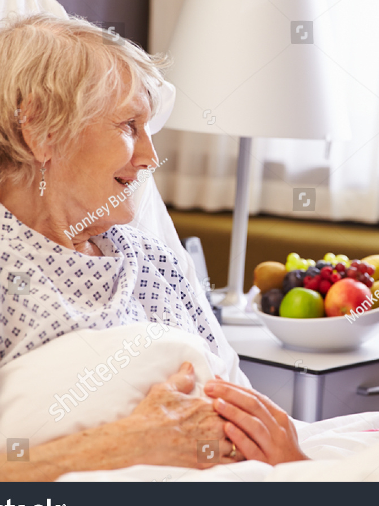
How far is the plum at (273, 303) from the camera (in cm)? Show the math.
Endpoints: (274, 288), (274, 316)
Actual size ≈ 5.8 cm
Size in pixels = 316 − 288 = 28 px
Focal length ≈ 810 px
Depth = focal length × actual size ÷ size in pixels = 810 × 5.8 ÷ 28 = 167.8 cm
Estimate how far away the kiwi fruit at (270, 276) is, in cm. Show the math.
Endpoints: (253, 272), (287, 272)
Actual size ≈ 7.3 cm
Size in pixels = 287 − 253 = 34 px
Depth = focal length × actual size ÷ size in pixels = 810 × 7.3 ÷ 34 = 173.9 cm
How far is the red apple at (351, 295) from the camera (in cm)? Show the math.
Endpoints: (324, 299), (371, 299)
Actual size ≈ 9.5 cm
Size in pixels = 371 − 324 = 47 px
Depth = focal length × actual size ÷ size in pixels = 810 × 9.5 ÷ 47 = 163.7 cm
